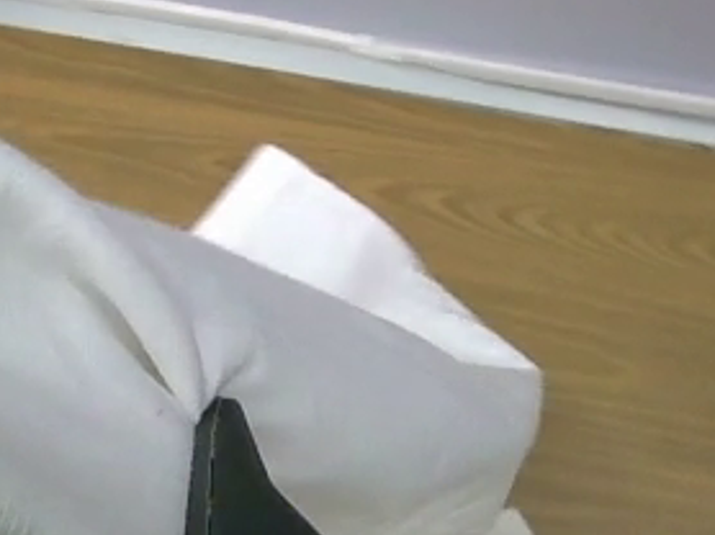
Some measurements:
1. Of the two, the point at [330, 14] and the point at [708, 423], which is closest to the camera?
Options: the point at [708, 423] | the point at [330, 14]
the point at [708, 423]
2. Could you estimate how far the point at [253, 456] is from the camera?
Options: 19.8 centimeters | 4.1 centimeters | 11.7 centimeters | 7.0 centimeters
11.7 centimeters
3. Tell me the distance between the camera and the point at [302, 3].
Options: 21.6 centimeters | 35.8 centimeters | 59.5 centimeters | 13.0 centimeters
59.5 centimeters
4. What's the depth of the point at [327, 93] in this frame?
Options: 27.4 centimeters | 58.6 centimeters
58.6 centimeters
